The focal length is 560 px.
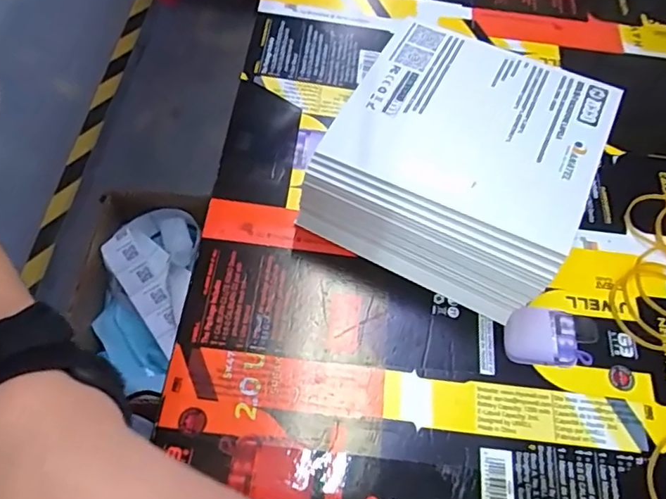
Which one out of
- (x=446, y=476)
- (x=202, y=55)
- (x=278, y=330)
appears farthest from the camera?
(x=202, y=55)

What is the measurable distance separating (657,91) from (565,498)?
0.275 metres

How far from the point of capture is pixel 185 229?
2.581ft

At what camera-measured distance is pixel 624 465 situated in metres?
0.253

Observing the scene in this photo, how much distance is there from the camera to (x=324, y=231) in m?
0.296

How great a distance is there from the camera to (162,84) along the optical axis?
1.403 metres

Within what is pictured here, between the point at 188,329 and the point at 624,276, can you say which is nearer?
the point at 188,329

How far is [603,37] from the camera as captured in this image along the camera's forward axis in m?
0.393

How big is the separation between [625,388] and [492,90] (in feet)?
0.525

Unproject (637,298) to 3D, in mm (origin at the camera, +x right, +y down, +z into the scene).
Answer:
(159, 26, 294)

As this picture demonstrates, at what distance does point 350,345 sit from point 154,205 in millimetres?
548

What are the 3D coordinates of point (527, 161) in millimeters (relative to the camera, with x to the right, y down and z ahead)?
(91, -41, 262)

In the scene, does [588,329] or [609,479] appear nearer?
[609,479]

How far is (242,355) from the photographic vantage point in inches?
10.42

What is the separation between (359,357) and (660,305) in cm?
16.1

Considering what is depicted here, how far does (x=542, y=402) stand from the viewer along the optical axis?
26.4cm

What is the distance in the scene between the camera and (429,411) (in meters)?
0.258

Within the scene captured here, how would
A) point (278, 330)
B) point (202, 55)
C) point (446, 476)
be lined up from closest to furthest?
point (446, 476)
point (278, 330)
point (202, 55)

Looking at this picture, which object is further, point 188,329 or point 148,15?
point 148,15

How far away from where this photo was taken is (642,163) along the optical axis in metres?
0.341

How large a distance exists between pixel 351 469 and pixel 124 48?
143.5cm

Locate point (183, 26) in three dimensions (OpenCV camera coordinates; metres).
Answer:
(-0.388, -0.578, 1.446)

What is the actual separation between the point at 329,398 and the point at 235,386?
4.3cm
